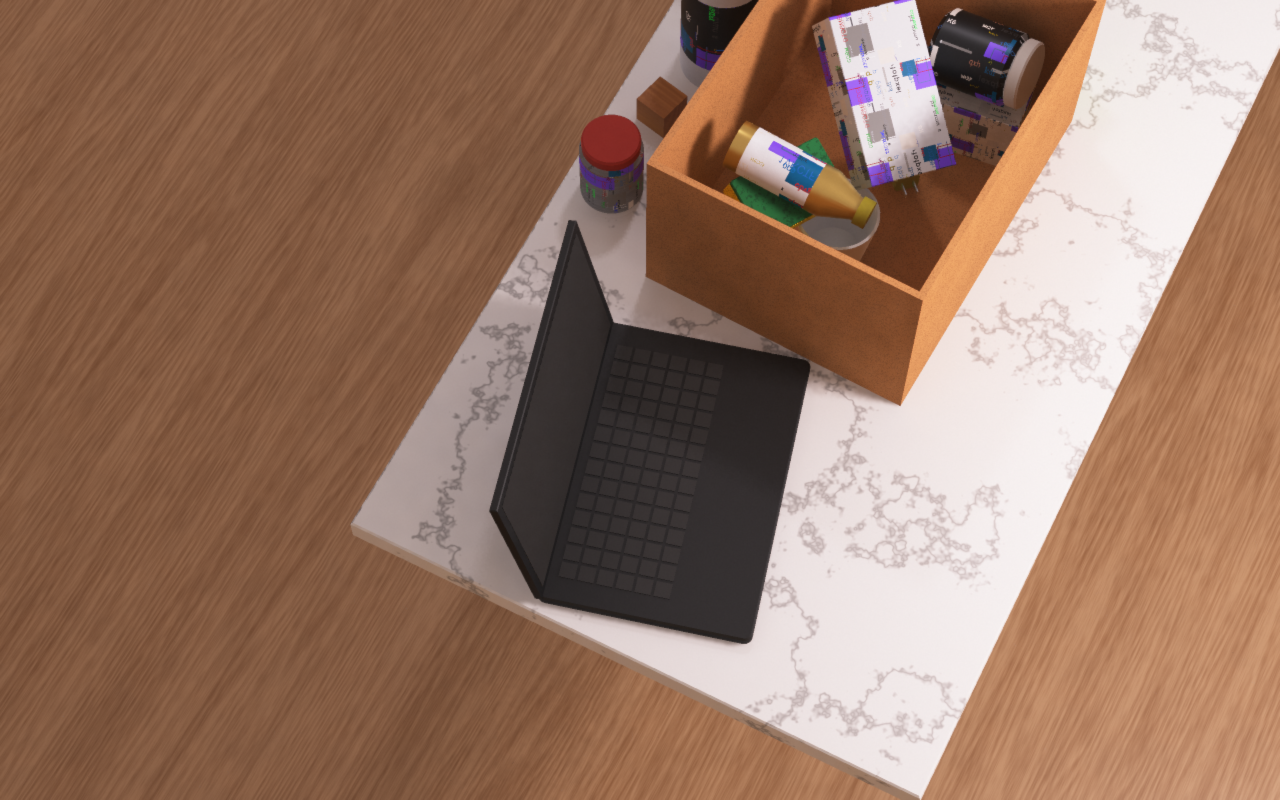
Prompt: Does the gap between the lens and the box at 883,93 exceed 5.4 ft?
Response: Yep.

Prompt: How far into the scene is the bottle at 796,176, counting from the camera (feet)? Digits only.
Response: 8.0

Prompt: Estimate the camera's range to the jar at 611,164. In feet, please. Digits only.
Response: 8.3

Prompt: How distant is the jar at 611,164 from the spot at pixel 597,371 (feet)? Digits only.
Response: 0.7

